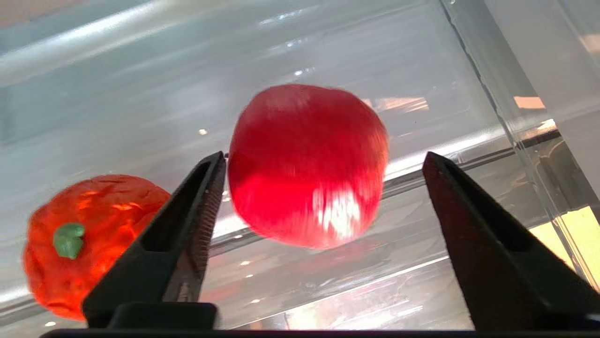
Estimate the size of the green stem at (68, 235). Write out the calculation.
Physical size ≈ 1.6 cm
Edges: (67, 258), (69, 223)
Size in pixels = √((69 - 67)² + (258 - 223)²) = 35 px
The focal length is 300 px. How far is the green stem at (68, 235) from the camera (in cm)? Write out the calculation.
Depth = focal length × physical size / size in pixels = 300 × 1.6 / 35 = 13.7 cm
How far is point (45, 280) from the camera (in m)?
0.14
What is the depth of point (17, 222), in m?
0.21
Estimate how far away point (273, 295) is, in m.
0.24
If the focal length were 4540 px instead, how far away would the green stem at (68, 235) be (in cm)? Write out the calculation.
Depth = focal length × physical size / size in pixels = 4540 × 1.6 / 35 = 207.5 cm
